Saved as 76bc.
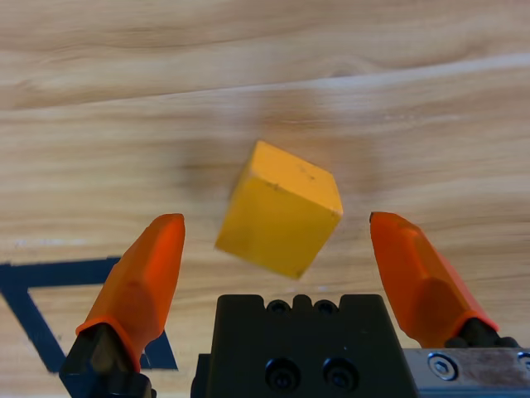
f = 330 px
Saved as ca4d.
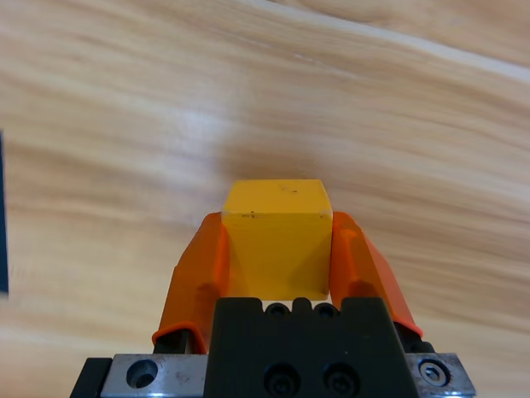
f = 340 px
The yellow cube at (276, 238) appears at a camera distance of 127 mm.
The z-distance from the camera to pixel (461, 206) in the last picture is 194 mm.
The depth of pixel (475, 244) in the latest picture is 204 mm.
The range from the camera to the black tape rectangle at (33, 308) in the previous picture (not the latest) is 213 mm.
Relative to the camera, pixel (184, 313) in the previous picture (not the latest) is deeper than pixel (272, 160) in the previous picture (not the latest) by 72 mm.
